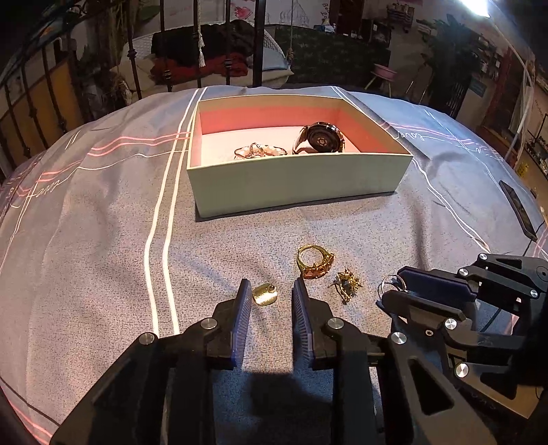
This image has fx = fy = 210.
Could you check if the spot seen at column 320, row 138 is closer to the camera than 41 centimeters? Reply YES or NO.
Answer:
YES
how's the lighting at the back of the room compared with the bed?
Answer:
The back of the room is mostly darker than the bed, apart from a bright lamp at top right.
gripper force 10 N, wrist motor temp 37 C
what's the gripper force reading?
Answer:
10 N
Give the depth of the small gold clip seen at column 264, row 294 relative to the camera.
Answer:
roughly 12.1 centimeters
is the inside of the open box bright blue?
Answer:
no, it's pinkish
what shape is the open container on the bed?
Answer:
It's rectangular with low, straight sides.
